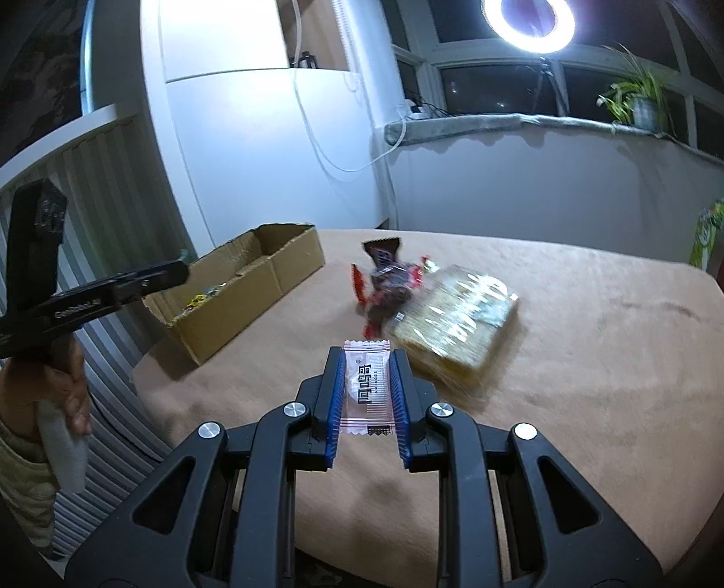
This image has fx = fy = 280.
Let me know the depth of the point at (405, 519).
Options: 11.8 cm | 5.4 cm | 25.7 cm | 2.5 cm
11.8 cm

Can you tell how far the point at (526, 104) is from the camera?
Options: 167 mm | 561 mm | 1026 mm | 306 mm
1026 mm

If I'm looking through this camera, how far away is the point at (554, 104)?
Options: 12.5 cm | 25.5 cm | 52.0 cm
52.0 cm

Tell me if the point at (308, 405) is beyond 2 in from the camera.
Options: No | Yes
Yes

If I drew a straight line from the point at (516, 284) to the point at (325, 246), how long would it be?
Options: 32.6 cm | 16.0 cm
32.6 cm

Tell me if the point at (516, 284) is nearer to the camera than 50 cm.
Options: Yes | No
Yes

